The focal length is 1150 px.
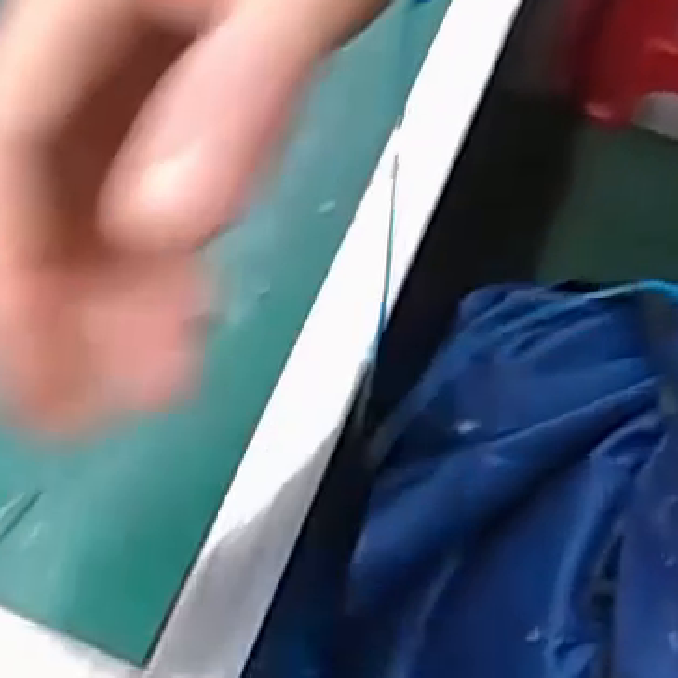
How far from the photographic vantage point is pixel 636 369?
0.50 meters

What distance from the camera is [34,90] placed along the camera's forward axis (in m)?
0.19

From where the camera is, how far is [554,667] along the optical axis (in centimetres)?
42.0

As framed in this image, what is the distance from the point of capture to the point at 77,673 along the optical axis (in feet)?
1.05

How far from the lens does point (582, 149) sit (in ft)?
5.15

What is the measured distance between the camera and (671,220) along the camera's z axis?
154.3cm

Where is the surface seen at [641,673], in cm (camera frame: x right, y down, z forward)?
(8.4, 9.3, 34.6)

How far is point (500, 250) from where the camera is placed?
1508mm

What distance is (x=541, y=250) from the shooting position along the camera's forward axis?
59.84 inches

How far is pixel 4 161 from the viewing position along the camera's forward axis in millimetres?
187
